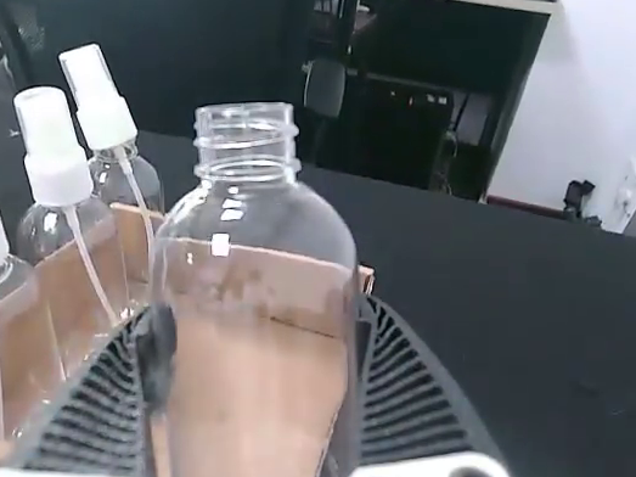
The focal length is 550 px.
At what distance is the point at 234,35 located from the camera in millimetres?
760

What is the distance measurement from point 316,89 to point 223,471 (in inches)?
36.94

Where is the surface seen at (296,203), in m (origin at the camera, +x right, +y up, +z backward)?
(-0.005, 0.007, -0.114)

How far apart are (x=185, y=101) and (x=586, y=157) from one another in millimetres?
1153

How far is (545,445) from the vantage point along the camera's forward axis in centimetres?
26.8

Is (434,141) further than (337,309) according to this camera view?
Yes

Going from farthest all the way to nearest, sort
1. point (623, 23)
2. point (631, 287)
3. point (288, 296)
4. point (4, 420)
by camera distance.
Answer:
point (623, 23)
point (631, 287)
point (4, 420)
point (288, 296)

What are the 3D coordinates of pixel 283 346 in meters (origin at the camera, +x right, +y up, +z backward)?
(-0.007, -0.022, -0.112)

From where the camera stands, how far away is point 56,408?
0.09 m

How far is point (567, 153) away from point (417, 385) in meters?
1.65

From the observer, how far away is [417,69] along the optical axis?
161.3cm

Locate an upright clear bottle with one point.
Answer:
(251,297)

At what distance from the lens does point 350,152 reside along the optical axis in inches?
65.65

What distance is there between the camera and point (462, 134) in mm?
1728

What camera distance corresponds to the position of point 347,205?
0.41 m

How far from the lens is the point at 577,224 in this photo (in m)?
0.43

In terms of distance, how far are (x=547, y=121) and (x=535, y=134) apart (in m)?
0.05

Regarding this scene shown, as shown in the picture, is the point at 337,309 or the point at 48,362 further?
the point at 48,362
